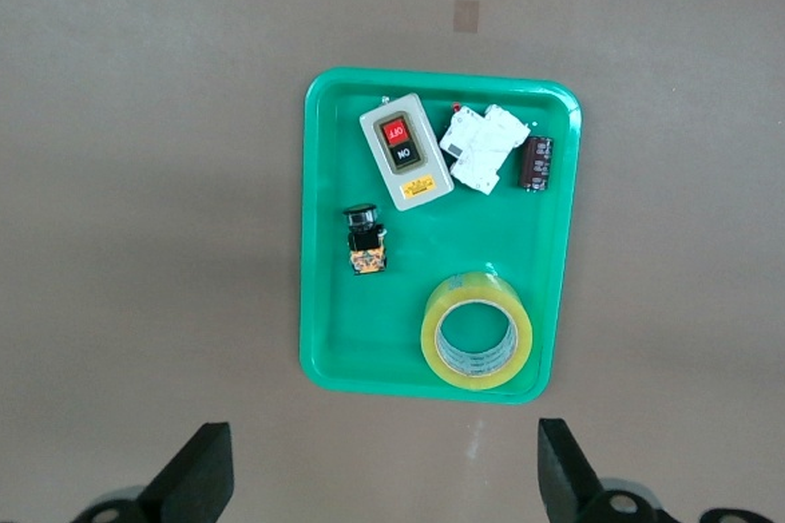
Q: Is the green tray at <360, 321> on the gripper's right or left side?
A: left
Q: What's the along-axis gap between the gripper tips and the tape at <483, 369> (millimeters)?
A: 355
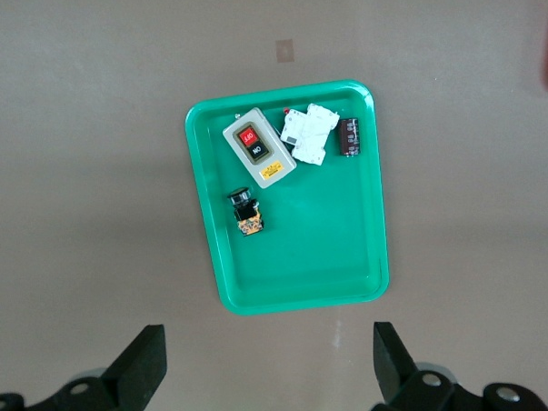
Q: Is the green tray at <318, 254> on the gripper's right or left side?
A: right
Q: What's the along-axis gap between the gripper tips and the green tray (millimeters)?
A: 388
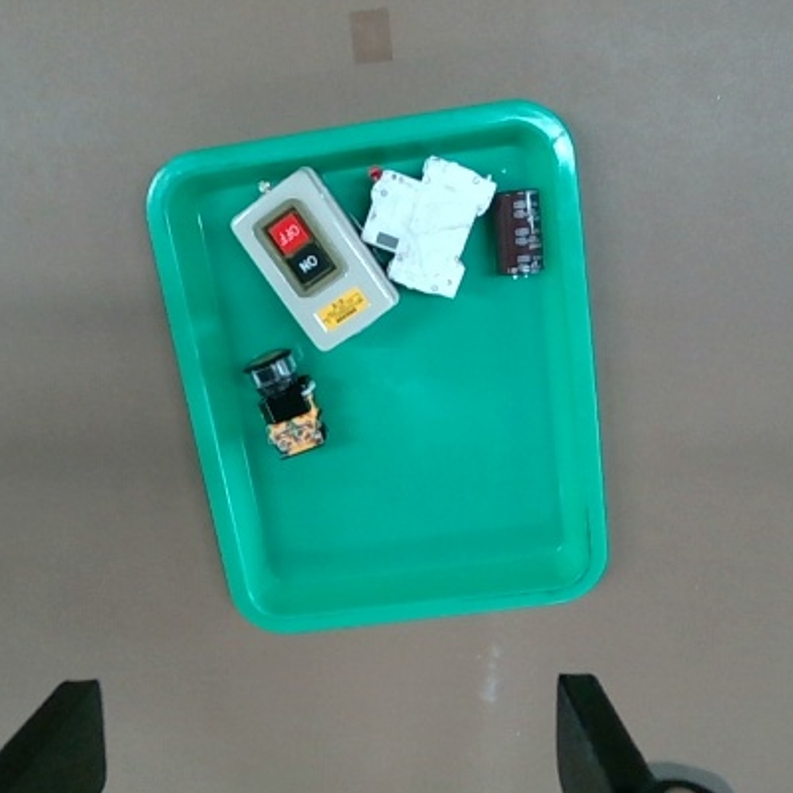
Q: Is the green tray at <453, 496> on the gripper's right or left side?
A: right
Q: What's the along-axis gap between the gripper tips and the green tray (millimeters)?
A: 375
